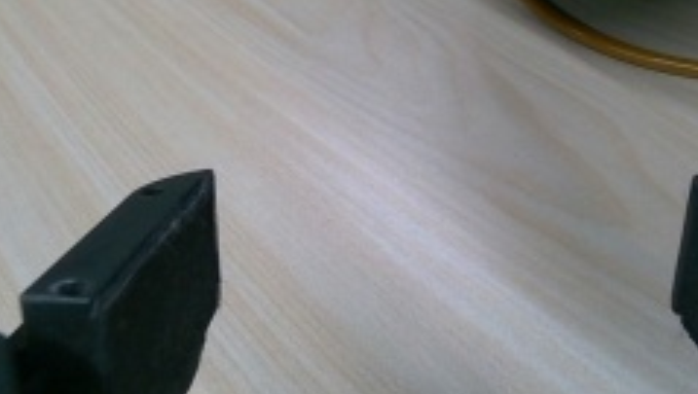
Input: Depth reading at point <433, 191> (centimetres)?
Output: about 18.4 cm
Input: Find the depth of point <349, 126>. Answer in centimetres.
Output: about 20.3 cm
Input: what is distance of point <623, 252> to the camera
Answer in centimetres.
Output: about 16.4 cm
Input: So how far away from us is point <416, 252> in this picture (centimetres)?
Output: about 17.4 cm
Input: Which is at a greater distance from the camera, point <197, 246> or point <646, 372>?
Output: point <646, 372>
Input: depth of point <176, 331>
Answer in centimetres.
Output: about 8.4 cm
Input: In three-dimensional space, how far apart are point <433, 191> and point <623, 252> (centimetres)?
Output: about 5.4 cm
